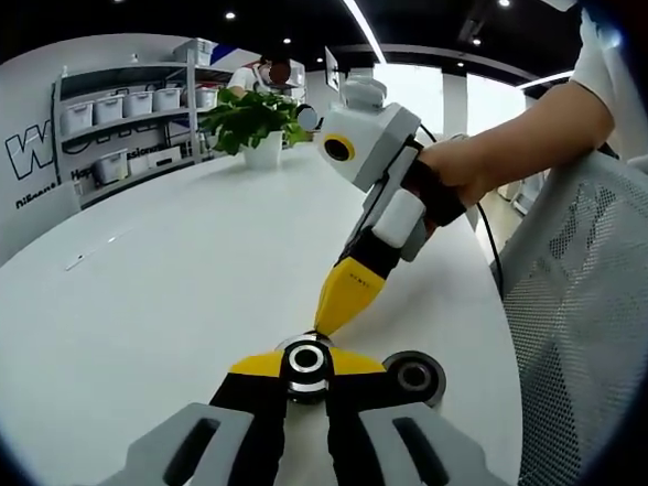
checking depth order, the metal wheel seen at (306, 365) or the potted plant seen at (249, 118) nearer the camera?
the metal wheel
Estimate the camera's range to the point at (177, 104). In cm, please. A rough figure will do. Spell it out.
one hundred sixty-seven centimetres
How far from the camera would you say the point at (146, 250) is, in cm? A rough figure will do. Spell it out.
twenty-seven centimetres
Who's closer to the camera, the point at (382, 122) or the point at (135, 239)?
the point at (382, 122)
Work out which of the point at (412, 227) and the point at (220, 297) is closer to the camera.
the point at (412, 227)
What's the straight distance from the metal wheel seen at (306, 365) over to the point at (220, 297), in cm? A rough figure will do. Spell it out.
eleven centimetres
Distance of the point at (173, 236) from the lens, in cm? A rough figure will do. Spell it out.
thirty-one centimetres
